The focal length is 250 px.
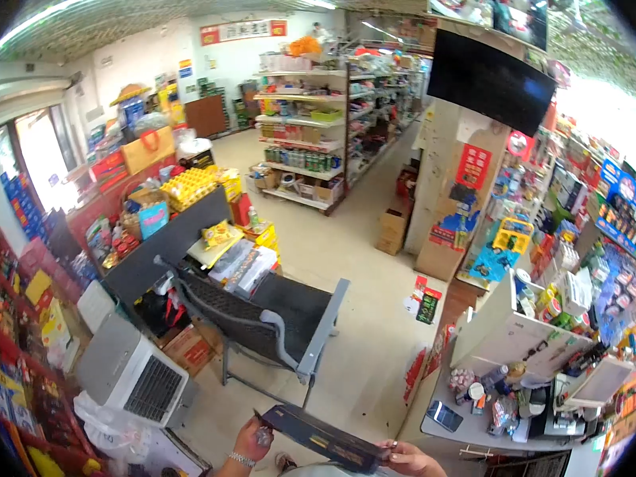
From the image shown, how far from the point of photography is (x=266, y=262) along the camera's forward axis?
1.540 metres

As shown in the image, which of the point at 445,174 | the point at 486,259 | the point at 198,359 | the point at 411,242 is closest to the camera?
the point at 198,359

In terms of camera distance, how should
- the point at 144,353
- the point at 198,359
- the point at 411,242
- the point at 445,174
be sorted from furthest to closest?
the point at 411,242 → the point at 445,174 → the point at 198,359 → the point at 144,353

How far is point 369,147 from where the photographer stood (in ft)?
11.008

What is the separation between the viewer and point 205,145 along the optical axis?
5.143ft

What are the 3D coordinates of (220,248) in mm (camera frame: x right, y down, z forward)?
(-557, 57, 1325)

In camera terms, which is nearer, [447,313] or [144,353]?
[144,353]

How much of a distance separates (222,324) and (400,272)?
69.77 inches

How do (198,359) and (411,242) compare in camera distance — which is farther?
(411,242)

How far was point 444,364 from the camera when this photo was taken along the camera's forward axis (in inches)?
32.40

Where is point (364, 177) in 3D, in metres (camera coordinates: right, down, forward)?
(0.641, -0.848, 3.259)

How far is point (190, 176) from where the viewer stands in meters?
1.379

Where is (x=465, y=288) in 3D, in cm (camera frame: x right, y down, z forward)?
(147.4, 49.9, 207.6)

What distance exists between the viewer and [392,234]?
220.3 cm

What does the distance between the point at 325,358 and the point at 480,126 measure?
5.689ft

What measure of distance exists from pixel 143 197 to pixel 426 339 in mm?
2154

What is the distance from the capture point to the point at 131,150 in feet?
3.648

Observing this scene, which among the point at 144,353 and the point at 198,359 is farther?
the point at 198,359

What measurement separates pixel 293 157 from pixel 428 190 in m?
1.424

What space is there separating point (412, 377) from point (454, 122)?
1.666 m

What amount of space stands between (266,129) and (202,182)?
52.31 inches

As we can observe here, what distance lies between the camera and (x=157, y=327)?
1270 millimetres

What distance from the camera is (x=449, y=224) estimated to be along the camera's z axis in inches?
63.27
